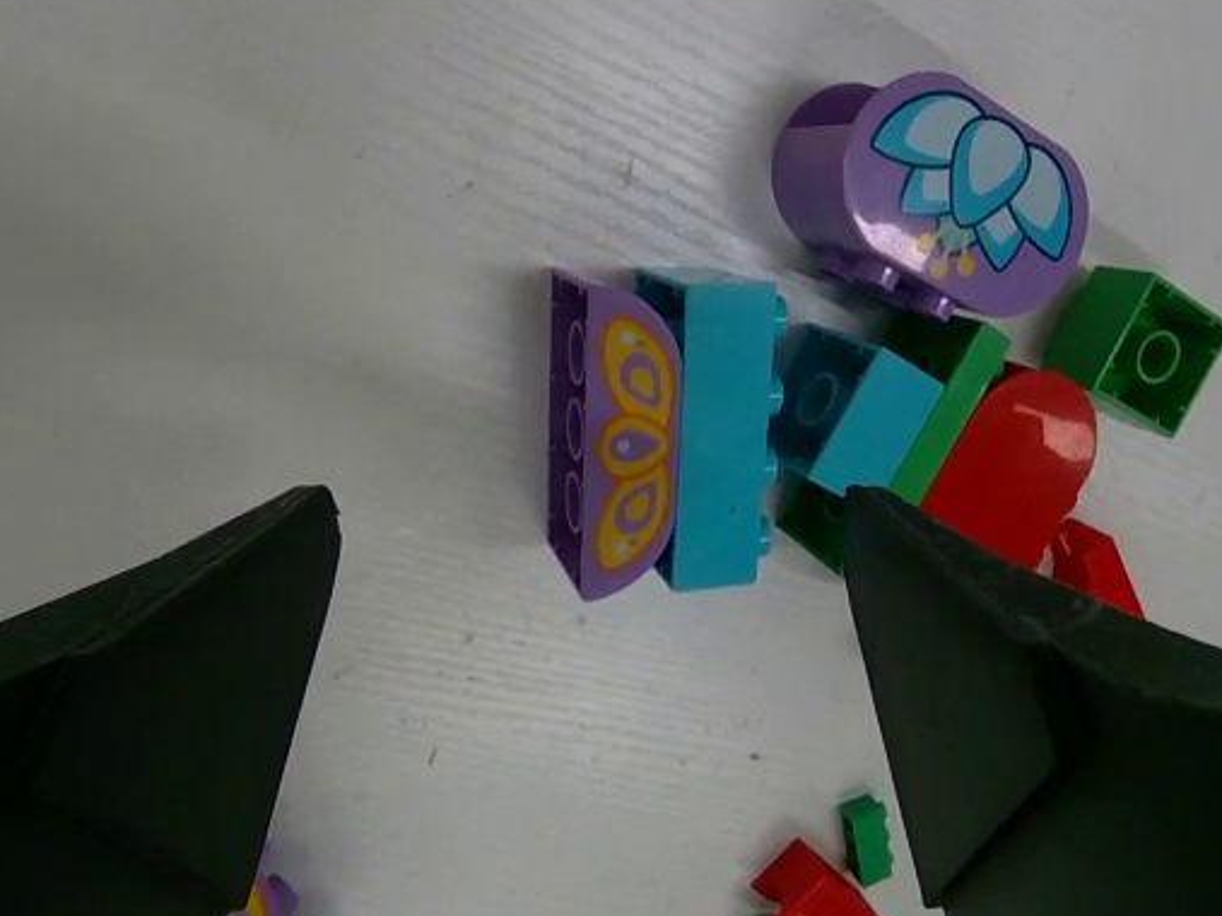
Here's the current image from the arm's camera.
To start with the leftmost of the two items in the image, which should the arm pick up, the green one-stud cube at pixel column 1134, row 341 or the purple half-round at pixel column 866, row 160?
the purple half-round
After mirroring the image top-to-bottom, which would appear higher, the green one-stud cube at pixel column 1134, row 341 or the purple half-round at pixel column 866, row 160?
the green one-stud cube
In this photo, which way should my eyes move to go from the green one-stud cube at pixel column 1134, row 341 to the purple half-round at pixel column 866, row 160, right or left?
left
